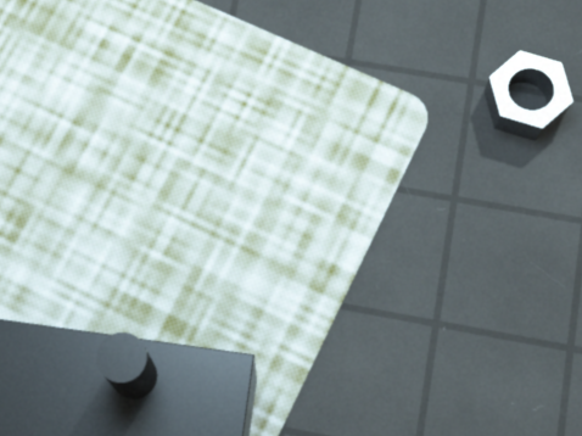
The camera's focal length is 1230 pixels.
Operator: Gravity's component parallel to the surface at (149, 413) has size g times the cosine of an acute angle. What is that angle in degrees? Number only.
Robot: 90
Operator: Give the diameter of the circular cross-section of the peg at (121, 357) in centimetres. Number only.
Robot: 1.7
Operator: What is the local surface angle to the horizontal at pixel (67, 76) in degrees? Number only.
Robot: 0
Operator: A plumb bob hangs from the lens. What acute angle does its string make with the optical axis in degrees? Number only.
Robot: 16
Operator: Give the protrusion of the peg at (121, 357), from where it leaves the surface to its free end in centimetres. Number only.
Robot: 4.1
